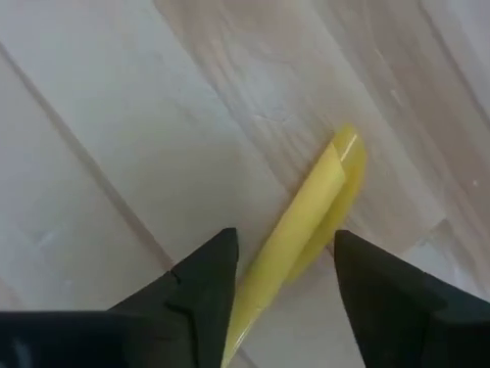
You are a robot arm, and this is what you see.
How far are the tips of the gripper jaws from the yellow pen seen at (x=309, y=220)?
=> 15 mm
